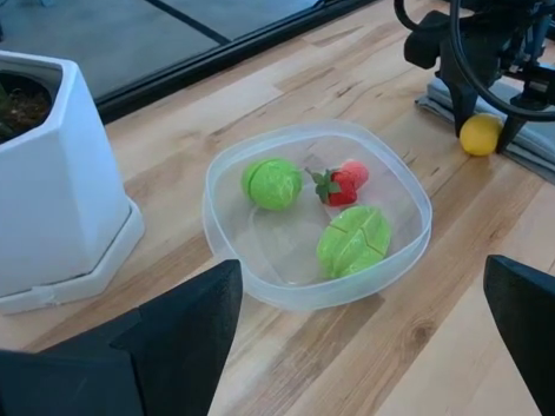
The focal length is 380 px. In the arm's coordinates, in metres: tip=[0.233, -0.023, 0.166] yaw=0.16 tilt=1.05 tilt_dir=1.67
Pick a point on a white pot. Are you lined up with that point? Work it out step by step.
White pot: at (27, 179)
Spot straight below the gripper: below the picture
Gap right in the picture ≈ -0.174 m
Gap up in the picture ≈ 0.095 m
Picture right, in the arm's axes = (cos(yaw), sin(yaw)) = (cos(0.16), sin(0.16)) = (0.987, 0.159)
Picture up, in the arm's axes = (-sin(yaw), cos(yaw)) = (-0.159, 0.987)
Move = gap right × picture right + gap up × picture up = -0.174 × (0.987, 0.159) + 0.095 × (-0.159, 0.987) = (-0.187, 0.066) m
Target = tip + move = (0.233, -0.023) + (-0.187, 0.066) = (0.046, 0.043) m
Distance to move = √((-0.187)² + 0.066²) = 0.198 m
Lined up (within 0.02 m)? 0.198 ≥ 0.02, so no
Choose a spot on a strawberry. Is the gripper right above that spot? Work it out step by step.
Strawberry: at (342, 182)
Spot straight below the gripper: below the picture
Gap right in the picture ≈ 0.019 m
Gap up in the picture ≈ 0.189 m
Picture right, in the arm's axes = (cos(yaw), sin(yaw)) = (cos(0.16), sin(0.16)) = (0.987, 0.159)
Picture up, in the arm's axes = (-sin(yaw), cos(yaw)) = (-0.159, 0.987)
Move = gap right × picture right + gap up × picture up = 0.019 × (0.987, 0.159) + 0.189 × (-0.159, 0.987) = (-0.011, 0.190) m
Target = tip + move = (0.233, -0.023) + (-0.011, 0.190) = (0.222, 0.167) m
Distance to move = √((-0.011)² + 0.190²) = 0.190 m
Lined up (within 0.02 m)? 0.190 ≥ 0.02, so no
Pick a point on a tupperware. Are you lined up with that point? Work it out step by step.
Tupperware: at (410, 246)
Spot straight below the gripper: below the picture
Gap right in the picture ≈ 0.065 m
Gap up in the picture ≈ 0.104 m
Picture right, in the arm's axes = (cos(yaw), sin(yaw)) = (cos(0.16), sin(0.16)) = (0.987, 0.159)
Picture up, in the arm's axes = (-sin(yaw), cos(yaw)) = (-0.159, 0.987)
Move = gap right × picture right + gap up × picture up = 0.065 × (0.987, 0.159) + 0.104 × (-0.159, 0.987) = (0.048, 0.113) m
Target = tip + move = (0.233, -0.023) + (0.048, 0.113) = (0.281, 0.090) m
Distance to move = √(0.048² + 0.113²) = 0.123 m
Lined up (within 0.02 m)? 0.123 ≥ 0.02, so no
